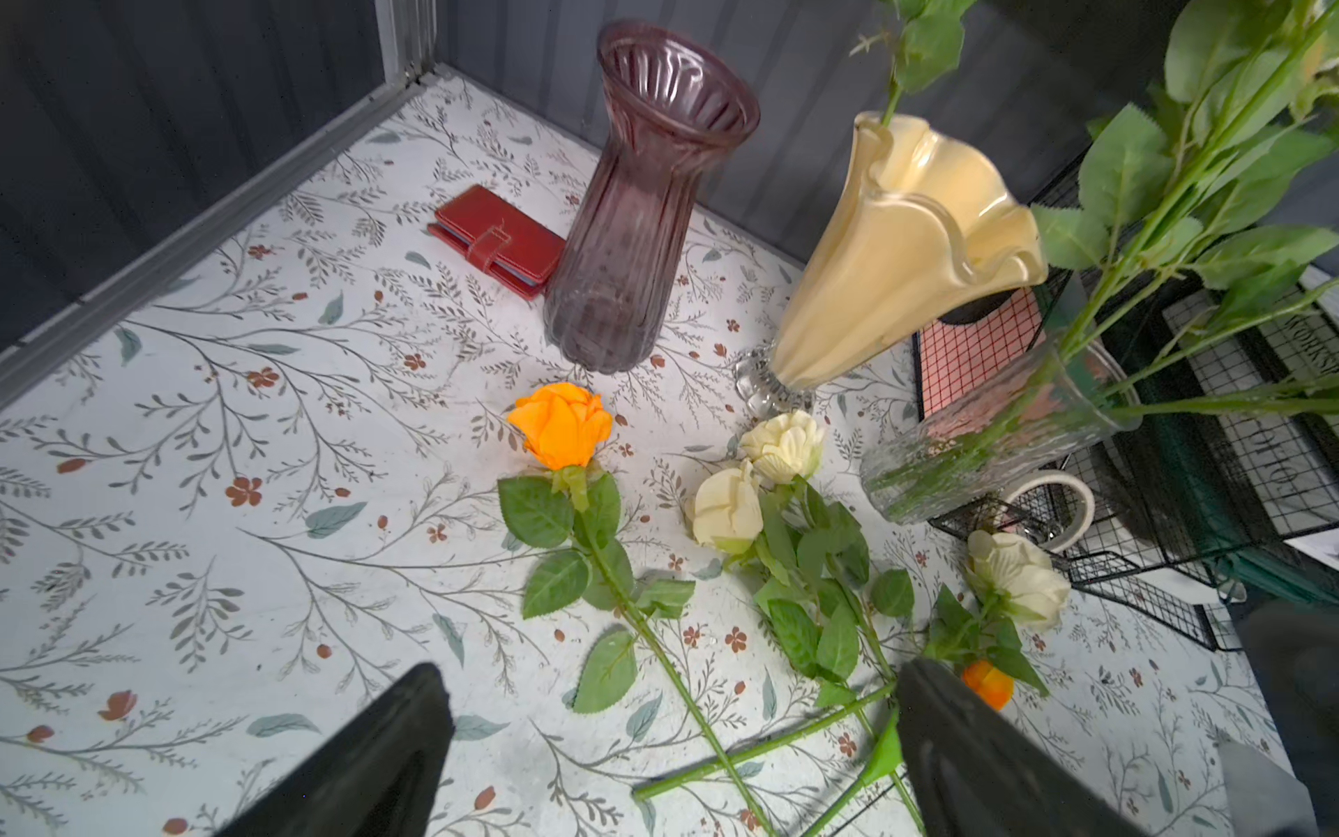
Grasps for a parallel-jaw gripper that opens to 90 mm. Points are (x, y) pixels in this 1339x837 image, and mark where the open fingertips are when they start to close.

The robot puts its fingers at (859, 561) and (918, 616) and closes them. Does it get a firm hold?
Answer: Yes

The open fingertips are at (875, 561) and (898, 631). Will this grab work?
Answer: Yes

